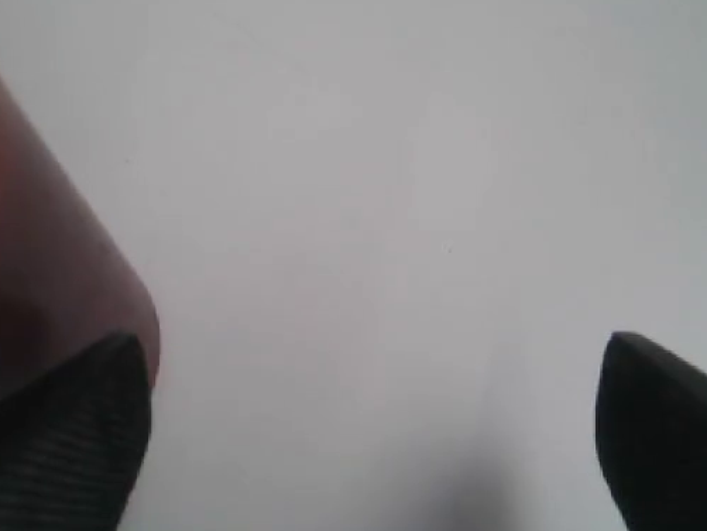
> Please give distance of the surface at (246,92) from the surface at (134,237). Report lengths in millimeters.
57
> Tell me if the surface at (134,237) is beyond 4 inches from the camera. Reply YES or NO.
YES.
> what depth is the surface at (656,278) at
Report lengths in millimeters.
183
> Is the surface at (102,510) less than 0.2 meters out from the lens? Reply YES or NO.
YES.
